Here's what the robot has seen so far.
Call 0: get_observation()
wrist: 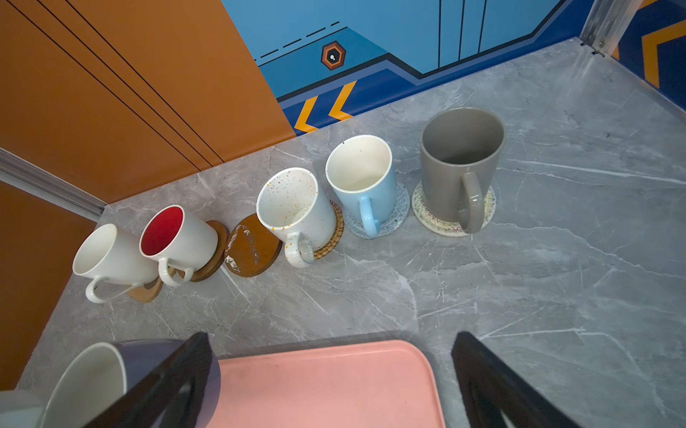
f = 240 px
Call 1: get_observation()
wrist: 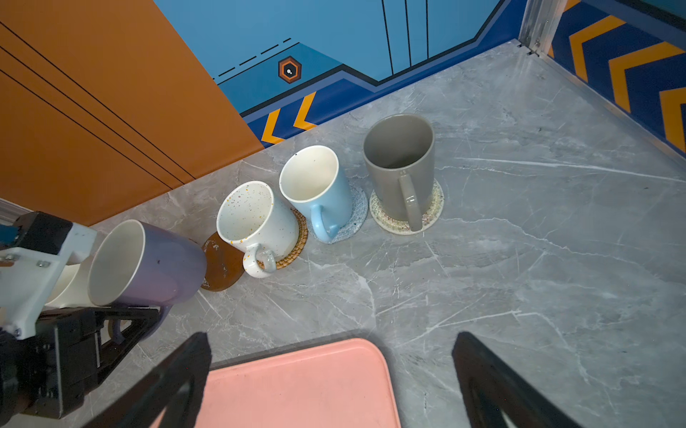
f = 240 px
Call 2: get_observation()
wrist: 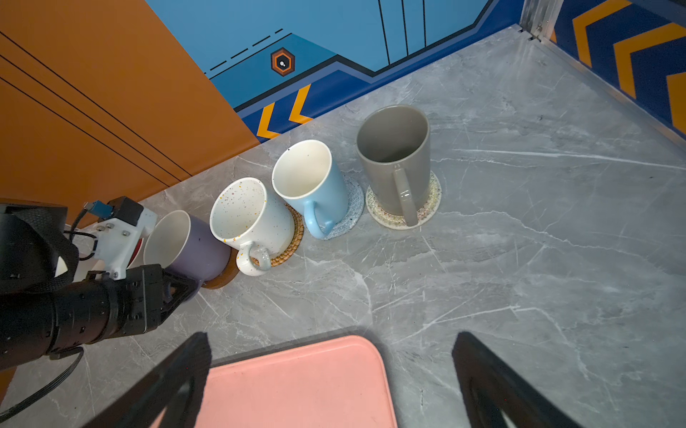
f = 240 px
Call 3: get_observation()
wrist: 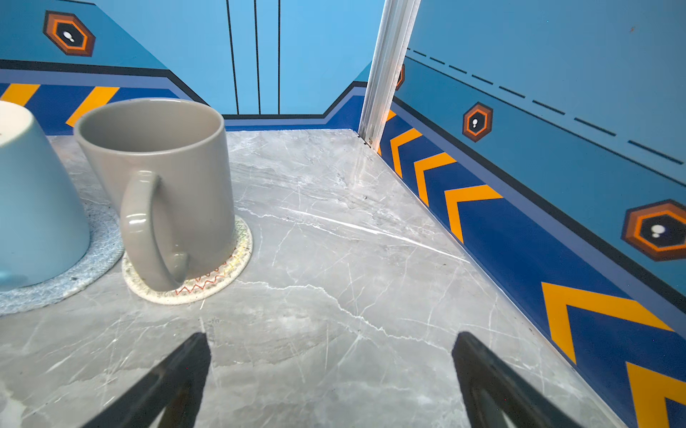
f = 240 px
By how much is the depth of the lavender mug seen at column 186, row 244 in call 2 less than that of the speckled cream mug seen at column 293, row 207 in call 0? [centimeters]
6.8
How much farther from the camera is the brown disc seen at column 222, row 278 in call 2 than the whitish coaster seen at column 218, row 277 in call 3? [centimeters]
18.0
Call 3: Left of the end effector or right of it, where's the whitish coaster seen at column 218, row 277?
left
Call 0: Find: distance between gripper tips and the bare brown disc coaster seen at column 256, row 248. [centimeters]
33.9
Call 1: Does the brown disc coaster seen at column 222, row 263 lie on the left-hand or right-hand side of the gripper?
left
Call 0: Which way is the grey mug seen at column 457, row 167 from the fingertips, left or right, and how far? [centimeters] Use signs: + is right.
12.1
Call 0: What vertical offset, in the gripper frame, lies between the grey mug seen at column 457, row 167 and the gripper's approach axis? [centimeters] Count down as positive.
-1.5
